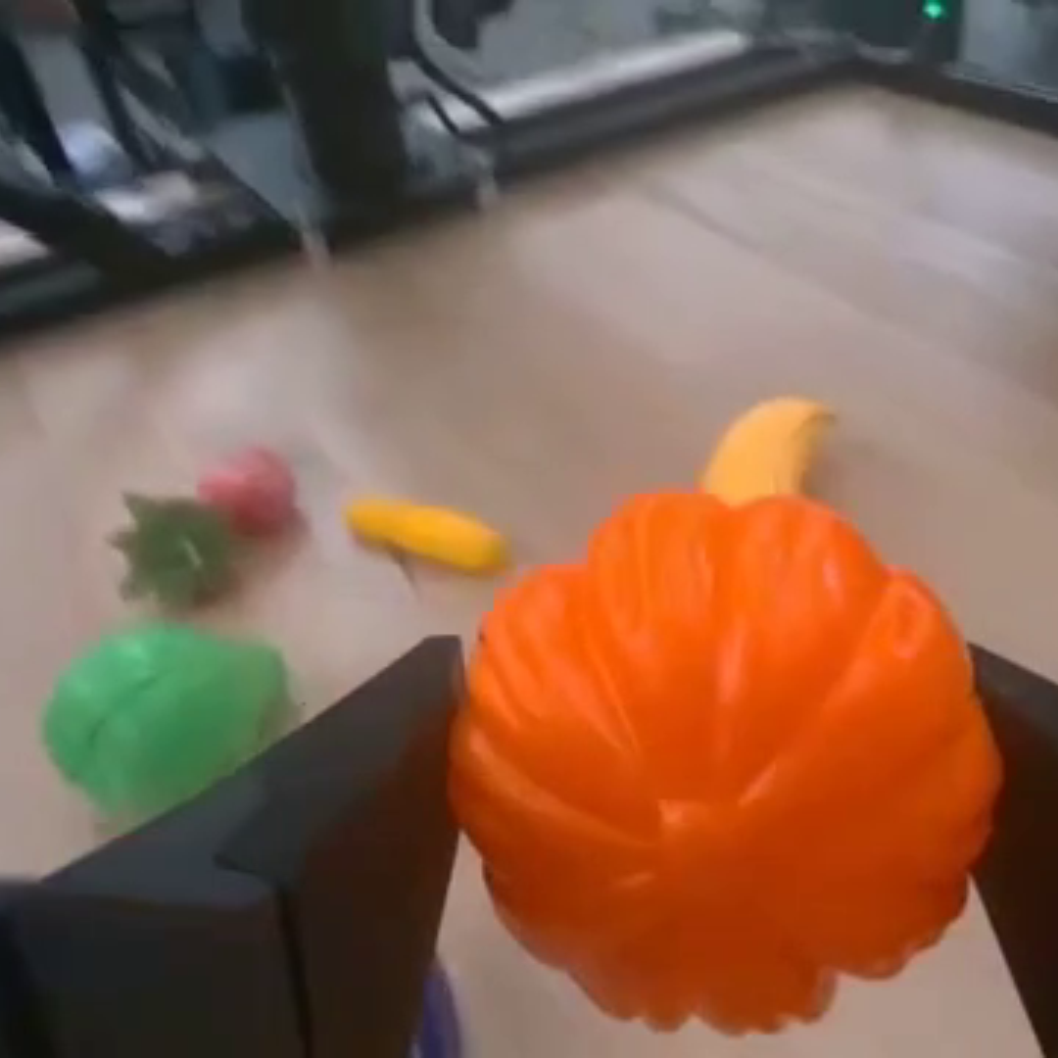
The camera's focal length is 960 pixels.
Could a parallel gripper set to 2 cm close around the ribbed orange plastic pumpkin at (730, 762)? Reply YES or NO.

NO

